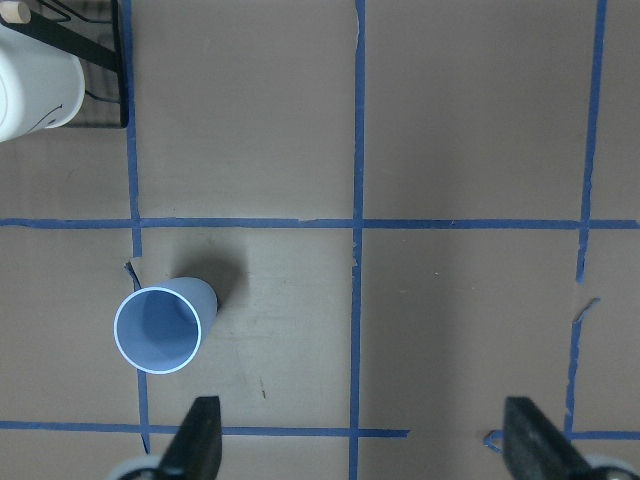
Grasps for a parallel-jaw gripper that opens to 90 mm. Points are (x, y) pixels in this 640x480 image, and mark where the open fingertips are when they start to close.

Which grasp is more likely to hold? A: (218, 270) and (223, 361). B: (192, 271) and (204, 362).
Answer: B

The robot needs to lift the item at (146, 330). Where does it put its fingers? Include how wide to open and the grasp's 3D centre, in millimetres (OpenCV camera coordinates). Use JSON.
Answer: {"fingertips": [[136, 285], [200, 356]], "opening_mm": 90, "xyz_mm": [-146, 75, 439]}

